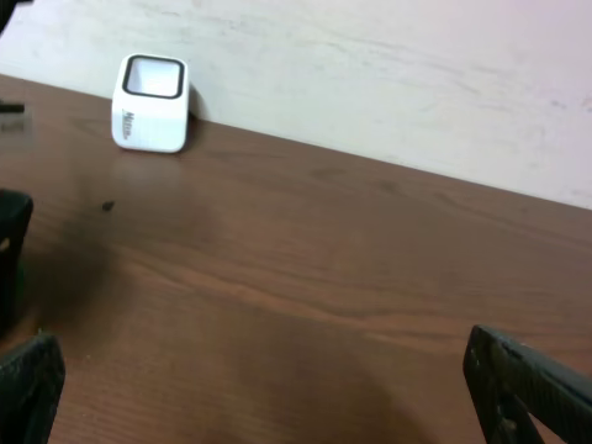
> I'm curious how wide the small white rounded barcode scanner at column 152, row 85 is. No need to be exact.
86 millimetres
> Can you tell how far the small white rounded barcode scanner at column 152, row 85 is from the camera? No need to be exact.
493 millimetres
